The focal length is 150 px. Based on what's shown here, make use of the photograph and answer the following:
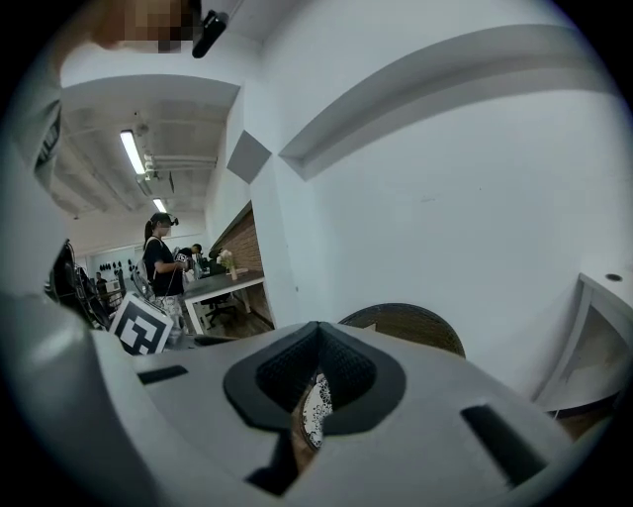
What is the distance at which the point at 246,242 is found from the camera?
1.814m

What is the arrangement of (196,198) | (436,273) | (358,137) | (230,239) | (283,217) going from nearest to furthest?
1. (436,273)
2. (358,137)
3. (283,217)
4. (230,239)
5. (196,198)

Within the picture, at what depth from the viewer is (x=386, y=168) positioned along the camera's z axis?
49.5 cm

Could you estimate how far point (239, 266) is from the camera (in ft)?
7.360

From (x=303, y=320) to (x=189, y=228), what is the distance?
5999mm

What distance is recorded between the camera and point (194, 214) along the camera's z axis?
452.9 centimetres

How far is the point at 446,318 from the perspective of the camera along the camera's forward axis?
1.341 feet

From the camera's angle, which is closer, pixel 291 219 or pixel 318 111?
pixel 318 111

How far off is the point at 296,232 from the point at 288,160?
0.415 m

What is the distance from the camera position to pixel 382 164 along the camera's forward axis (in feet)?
1.648

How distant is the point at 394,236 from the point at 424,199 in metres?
0.171

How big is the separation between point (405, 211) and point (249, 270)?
1794 millimetres

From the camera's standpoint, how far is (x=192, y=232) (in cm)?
450.2

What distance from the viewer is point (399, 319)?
1.647ft

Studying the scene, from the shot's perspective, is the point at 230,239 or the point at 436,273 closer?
the point at 436,273

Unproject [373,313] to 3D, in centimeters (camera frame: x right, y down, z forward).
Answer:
(23.9, 26.7, 58.5)

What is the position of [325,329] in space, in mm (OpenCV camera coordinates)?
(6, 55, 97)
